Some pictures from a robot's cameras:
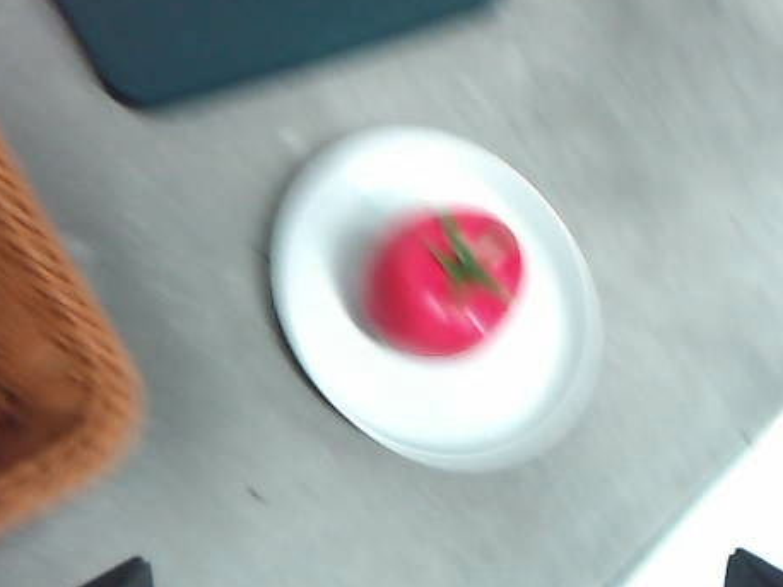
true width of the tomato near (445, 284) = 3.0 inches.
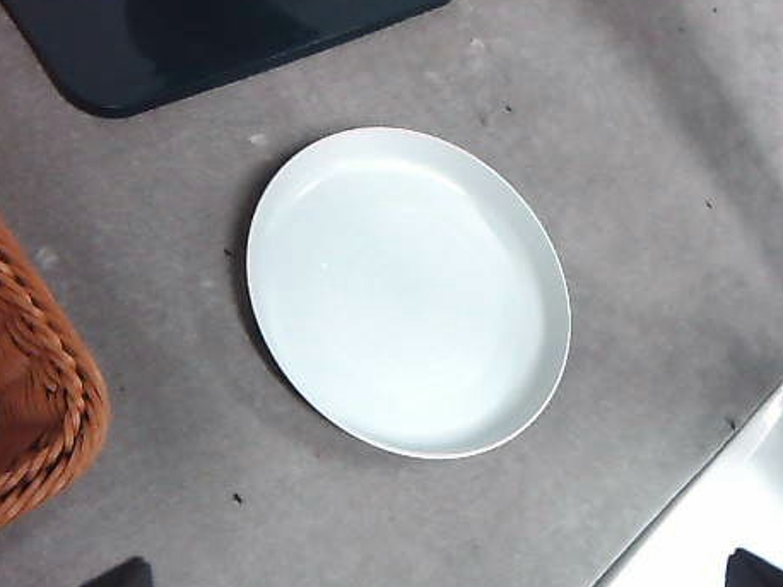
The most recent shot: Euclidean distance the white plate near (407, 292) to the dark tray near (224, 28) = 6.7 inches.
